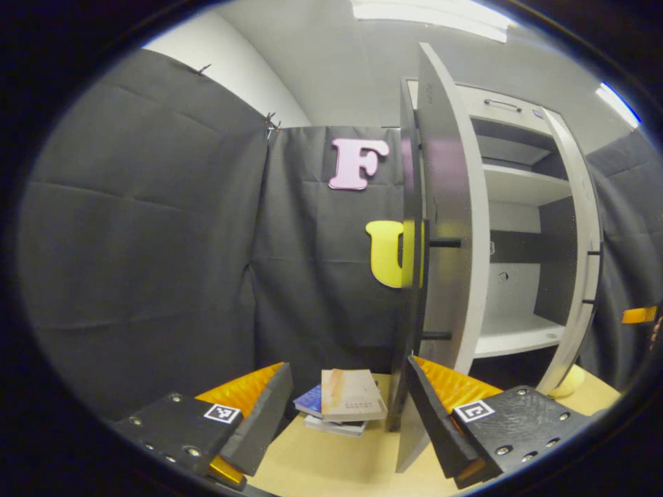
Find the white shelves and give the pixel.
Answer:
[516,336]

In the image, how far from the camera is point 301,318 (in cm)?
93.2

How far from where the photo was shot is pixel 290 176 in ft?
3.404

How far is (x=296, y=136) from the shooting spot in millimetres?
1081

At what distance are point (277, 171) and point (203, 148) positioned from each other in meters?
0.412

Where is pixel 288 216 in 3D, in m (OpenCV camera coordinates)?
(-0.196, -0.168, 1.003)

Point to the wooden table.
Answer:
(328, 465)

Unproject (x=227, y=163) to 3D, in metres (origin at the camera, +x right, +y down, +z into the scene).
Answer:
(-0.468, -0.433, 0.857)

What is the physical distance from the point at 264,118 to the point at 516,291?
155.4 centimetres

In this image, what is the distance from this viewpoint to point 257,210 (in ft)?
3.348

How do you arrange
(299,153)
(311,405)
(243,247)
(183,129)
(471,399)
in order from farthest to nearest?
(299,153)
(243,247)
(183,129)
(311,405)
(471,399)

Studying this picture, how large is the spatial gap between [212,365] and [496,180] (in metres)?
1.195

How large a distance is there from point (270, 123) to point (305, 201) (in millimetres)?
685

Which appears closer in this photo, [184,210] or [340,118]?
[184,210]

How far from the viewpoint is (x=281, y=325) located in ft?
3.064

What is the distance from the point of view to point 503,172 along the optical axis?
382 mm

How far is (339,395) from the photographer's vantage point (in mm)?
520

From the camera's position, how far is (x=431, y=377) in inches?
4.01

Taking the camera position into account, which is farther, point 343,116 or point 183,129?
point 343,116
